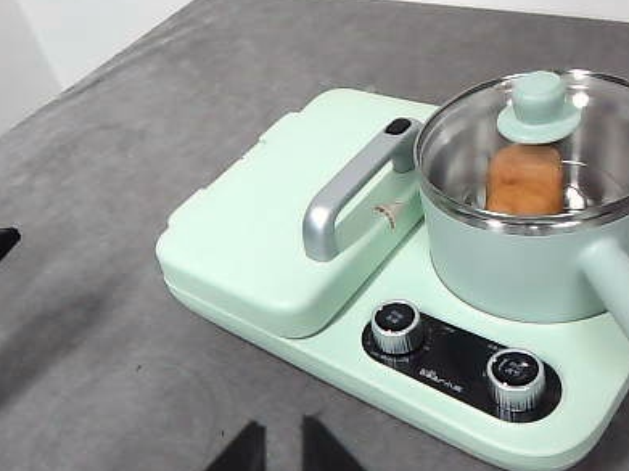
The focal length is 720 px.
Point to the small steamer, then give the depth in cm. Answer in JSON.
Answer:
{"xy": [552, 235], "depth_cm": 42.3}

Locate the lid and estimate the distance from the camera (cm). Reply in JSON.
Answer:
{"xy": [549, 143], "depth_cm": 46.1}

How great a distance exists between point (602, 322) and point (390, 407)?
0.472 feet

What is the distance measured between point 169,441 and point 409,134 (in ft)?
0.952

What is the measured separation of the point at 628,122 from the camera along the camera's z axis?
0.485 metres

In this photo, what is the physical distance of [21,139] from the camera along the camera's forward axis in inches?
36.80

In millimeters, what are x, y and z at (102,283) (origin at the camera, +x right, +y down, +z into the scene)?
(-204, 46, 686)

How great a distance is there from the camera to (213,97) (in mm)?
903

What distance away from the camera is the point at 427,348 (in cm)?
47.9

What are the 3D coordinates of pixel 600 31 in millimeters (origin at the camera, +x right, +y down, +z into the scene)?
(308, -220, 815)

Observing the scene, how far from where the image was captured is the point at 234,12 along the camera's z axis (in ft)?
3.544

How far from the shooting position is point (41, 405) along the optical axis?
1.924 ft

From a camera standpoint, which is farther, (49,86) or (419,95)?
(49,86)

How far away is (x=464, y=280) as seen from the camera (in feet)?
1.594

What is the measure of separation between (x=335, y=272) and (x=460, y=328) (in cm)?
9.3

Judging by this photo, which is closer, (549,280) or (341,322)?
(549,280)

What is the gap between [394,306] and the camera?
1.600ft

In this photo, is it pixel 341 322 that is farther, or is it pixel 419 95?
pixel 419 95

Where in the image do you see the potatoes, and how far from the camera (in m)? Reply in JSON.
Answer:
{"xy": [520, 182], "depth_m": 0.457}

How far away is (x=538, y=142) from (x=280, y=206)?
0.674 feet
